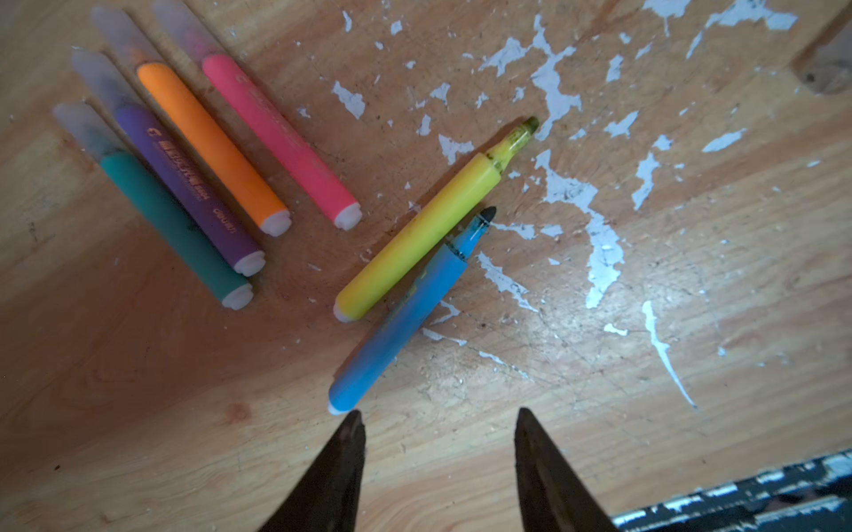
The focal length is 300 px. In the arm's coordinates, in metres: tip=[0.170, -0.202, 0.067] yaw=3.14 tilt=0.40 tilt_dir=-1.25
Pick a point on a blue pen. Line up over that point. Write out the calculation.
Blue pen: at (445, 268)
Going straight down, the gripper lands at: (445, 352)
Error right in the image ≈ 0.001 m
Error up in the image ≈ 0.042 m
Image right, in the arm's axes = (cos(yaw), sin(yaw)) = (cos(3.14), sin(3.14)) = (-1.000, 0.002)
Image up, in the arm's axes = (-sin(yaw), cos(yaw)) = (-0.002, -1.000)
Move = error right × image right + error up × image up = 0.001 × (-1.000, 0.002) + 0.042 × (-0.002, -1.000) = (-0.001, -0.042) m
Target = tip + move = (0.170, -0.202) + (-0.001, -0.042) = (0.169, -0.244) m
Distance to move = √((-0.001)² + (-0.042)²) = 0.042 m
Already lined up (within 0.02 m)? 0.042 ≥ 0.02, so no
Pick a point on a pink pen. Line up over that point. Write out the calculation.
Pink pen: at (253, 106)
Going straight down, the gripper lands at: (445, 352)
Error right in the image ≈ -0.090 m
Error up in the image ≈ 0.113 m
Image right, in the arm's axes = (cos(yaw), sin(yaw)) = (cos(3.14), sin(3.14)) = (-1.000, 0.002)
Image up, in the arm's axes = (-sin(yaw), cos(yaw)) = (-0.002, -1.000)
Move = error right × image right + error up × image up = -0.090 × (-1.000, 0.002) + 0.113 × (-0.002, -1.000) = (0.090, -0.113) m
Target = tip + move = (0.170, -0.202) + (0.090, -0.113) = (0.260, -0.315) m
Distance to move = √(0.090² + (-0.113)²) = 0.144 m
Already lined up (within 0.02 m)? 0.144 ≥ 0.02, so no
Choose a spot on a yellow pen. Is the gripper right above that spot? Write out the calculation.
Yellow pen: at (477, 178)
Going straight down, the gripper lands at: (445, 352)
Error right in the image ≈ 0.015 m
Error up in the image ≈ 0.079 m
Image right, in the arm's axes = (cos(yaw), sin(yaw)) = (cos(3.14), sin(3.14)) = (-1.000, 0.002)
Image up, in the arm's axes = (-sin(yaw), cos(yaw)) = (-0.002, -1.000)
Move = error right × image right + error up × image up = 0.015 × (-1.000, 0.002) + 0.079 × (-0.002, -1.000) = (-0.015, -0.079) m
Target = tip + move = (0.170, -0.202) + (-0.015, -0.079) = (0.155, -0.281) m
Distance to move = √((-0.015)² + (-0.079)²) = 0.080 m
Lined up (within 0.02 m)? 0.080 ≥ 0.02, so no
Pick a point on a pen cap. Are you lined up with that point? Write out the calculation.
Pen cap: at (125, 37)
Going straight down, the gripper lands at: (445, 352)
Error right in the image ≈ -0.162 m
Error up in the image ≈ 0.149 m
Image right, in the arm's axes = (cos(yaw), sin(yaw)) = (cos(3.14), sin(3.14)) = (-1.000, 0.002)
Image up, in the arm's axes = (-sin(yaw), cos(yaw)) = (-0.002, -1.000)
Move = error right × image right + error up × image up = -0.162 × (-1.000, 0.002) + 0.149 × (-0.002, -1.000) = (0.162, -0.149) m
Target = tip + move = (0.170, -0.202) + (0.162, -0.149) = (0.332, -0.351) m
Distance to move = √(0.162² + (-0.149)²) = 0.220 m
Lined up (within 0.02 m)? 0.220 ≥ 0.02, so no
